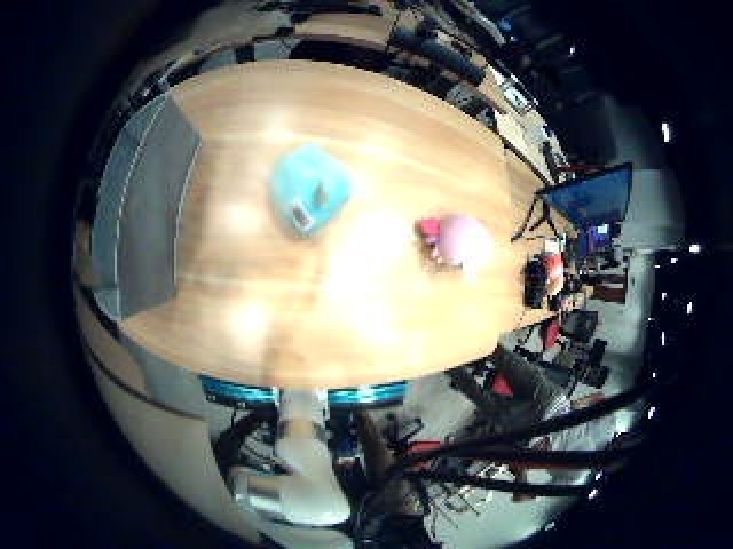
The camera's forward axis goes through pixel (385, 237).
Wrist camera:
What's the distance from my viewpoint to the spot at pixel (369, 104) in inches? Reply in plain English.
=> It's roughly 12.2 inches from the lens.
Estimate the distance between the camera and the spot at pixel (402, 348). Use inches. Reply in plain English.
=> Depth: 13.1 inches.
What's the z-distance of the spot at pixel (402, 207) from the camera in inches? Reply in plain English.
=> Depth: 13.1 inches.
Compare the depth of the spot at pixel (516, 335) and the spot at pixel (468, 271); which is closer to the camera? Reply in plain English.
=> The spot at pixel (468, 271) is closest.
